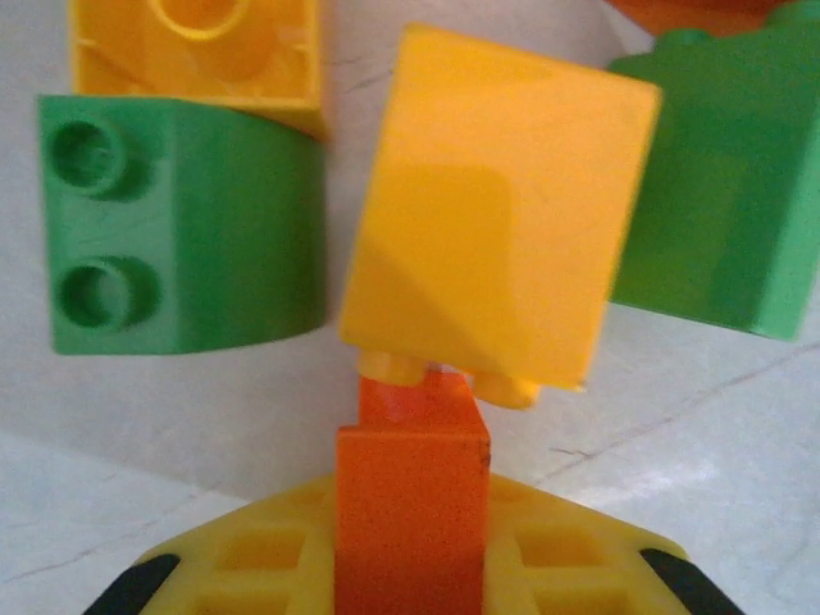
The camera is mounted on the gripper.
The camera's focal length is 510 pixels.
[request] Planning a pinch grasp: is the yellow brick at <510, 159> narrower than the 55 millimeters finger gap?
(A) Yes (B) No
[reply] (A)
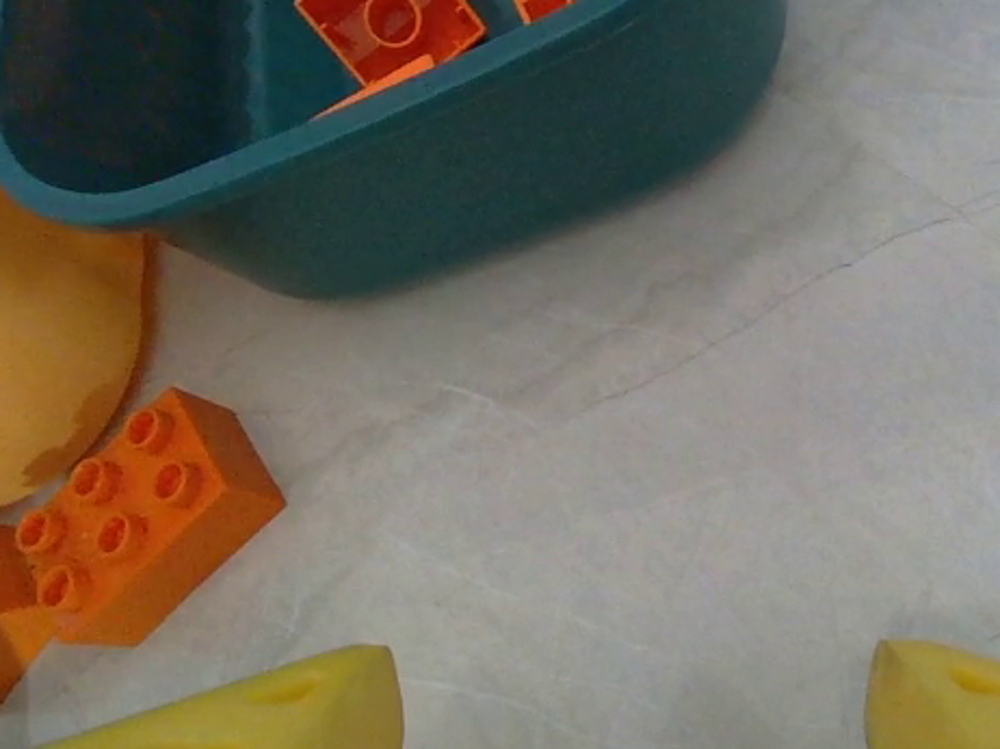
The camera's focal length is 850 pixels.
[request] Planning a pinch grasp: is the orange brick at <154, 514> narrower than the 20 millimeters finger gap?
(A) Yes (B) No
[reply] (B)
